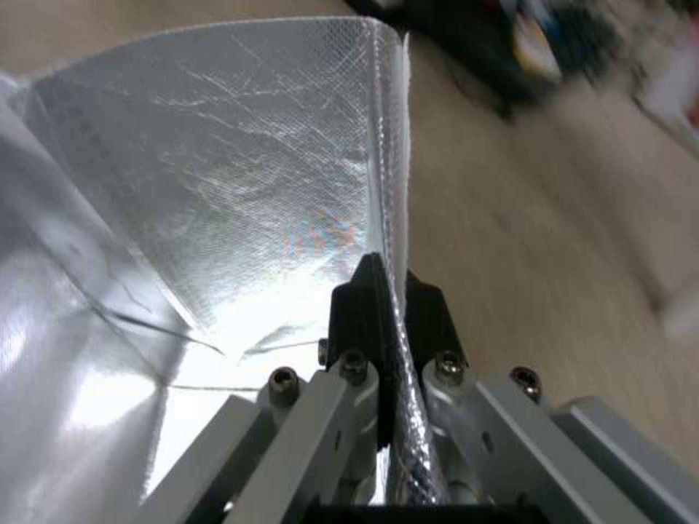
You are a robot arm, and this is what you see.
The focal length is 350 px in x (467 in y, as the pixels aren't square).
Give me the range from the camera to the point at (483, 263). Approximately 0.570 m.
How far is the point at (558, 260) away from the point at (483, 263)? Approximately 0.159 m.
How far does the camera sit from the point at (468, 299)? Approximately 0.520 m.
